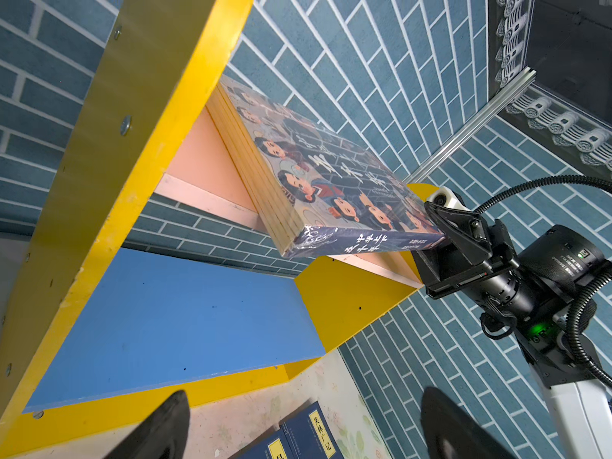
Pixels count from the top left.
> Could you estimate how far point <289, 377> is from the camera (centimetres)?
Around 63.0 centimetres
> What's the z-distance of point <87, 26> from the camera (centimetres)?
Around 32.8 centimetres
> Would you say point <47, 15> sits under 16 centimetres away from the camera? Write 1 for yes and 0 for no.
0
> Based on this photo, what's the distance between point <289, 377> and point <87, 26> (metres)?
Around 0.691 metres
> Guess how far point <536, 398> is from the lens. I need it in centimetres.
Around 62.1 centimetres
